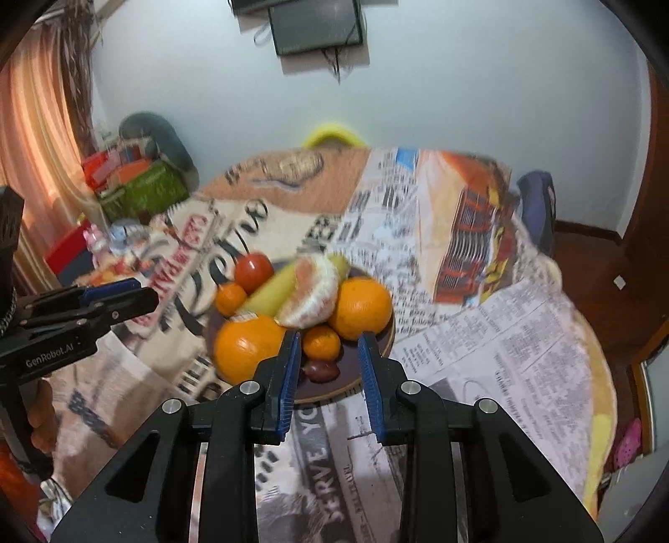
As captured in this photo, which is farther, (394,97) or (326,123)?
(326,123)

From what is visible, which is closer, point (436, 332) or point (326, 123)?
point (436, 332)

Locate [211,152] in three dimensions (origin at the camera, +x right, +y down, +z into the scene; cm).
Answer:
(-67.5, -72.9, 128.4)

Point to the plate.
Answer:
(356, 382)

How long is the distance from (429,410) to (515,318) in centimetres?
22.9

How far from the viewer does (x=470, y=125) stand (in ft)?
3.027

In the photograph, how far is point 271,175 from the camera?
1.603 ft

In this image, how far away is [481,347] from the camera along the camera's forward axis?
206 mm

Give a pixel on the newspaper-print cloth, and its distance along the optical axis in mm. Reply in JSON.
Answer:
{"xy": [480, 334], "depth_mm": 216}

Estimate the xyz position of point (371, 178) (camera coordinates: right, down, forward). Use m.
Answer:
(0.083, -0.183, 0.457)

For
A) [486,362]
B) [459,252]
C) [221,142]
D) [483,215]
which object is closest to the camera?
[486,362]

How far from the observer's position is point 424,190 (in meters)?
0.387

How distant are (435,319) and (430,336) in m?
0.023

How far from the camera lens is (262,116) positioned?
1.109 meters

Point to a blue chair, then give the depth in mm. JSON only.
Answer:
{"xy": [537, 205], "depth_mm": 881}

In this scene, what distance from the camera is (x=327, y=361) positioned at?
0.699 ft

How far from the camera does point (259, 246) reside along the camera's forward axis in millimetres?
383

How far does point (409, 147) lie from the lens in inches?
43.01

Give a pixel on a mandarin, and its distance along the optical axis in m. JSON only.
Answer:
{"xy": [320, 342], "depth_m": 0.215}

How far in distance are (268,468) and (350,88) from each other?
1291 mm

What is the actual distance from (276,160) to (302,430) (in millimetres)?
520
